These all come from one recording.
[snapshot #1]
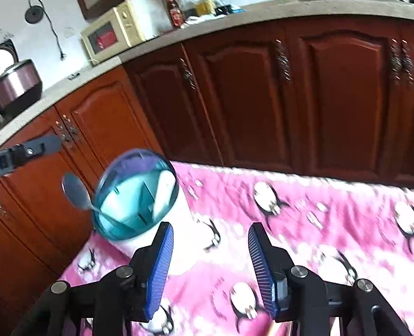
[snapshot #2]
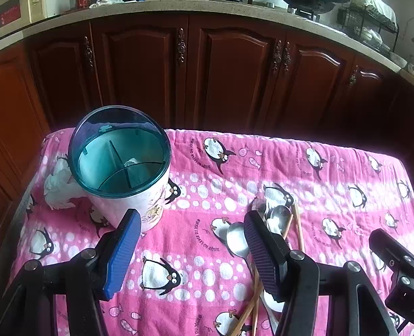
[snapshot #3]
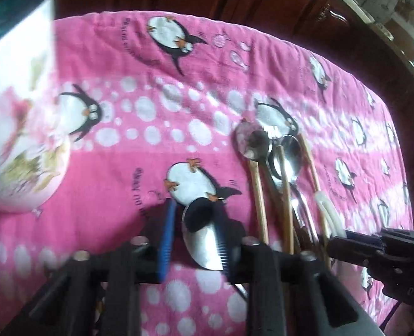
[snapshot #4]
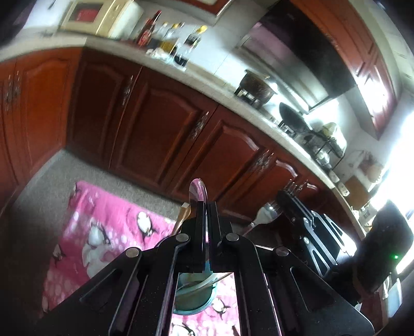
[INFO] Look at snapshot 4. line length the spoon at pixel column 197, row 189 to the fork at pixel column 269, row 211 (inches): 3.8
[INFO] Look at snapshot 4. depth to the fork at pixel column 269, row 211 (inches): 6.8
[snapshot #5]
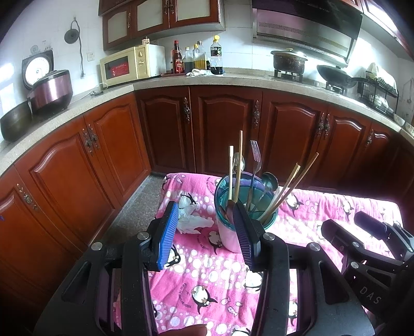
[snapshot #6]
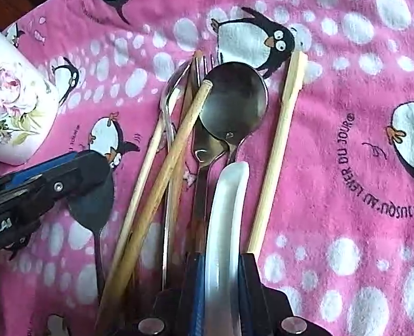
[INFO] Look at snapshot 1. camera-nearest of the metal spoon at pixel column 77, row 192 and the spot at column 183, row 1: metal spoon at pixel column 77, row 192
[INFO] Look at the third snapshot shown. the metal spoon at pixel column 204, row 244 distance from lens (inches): 4.5
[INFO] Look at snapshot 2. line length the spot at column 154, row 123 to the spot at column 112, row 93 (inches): 29.9
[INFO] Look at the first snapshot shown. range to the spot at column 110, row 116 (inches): 39.8
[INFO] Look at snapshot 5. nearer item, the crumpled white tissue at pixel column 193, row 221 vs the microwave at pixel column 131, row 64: crumpled white tissue
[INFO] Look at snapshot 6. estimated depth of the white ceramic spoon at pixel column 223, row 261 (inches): 4.8
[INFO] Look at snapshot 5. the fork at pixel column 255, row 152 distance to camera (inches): 11.7
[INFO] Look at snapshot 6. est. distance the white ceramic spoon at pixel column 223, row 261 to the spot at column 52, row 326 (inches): 5.4
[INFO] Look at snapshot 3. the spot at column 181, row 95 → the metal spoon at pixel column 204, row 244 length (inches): 4.6
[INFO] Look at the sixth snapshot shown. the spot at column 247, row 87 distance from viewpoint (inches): 6.3
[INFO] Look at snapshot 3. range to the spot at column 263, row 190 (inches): 5.9
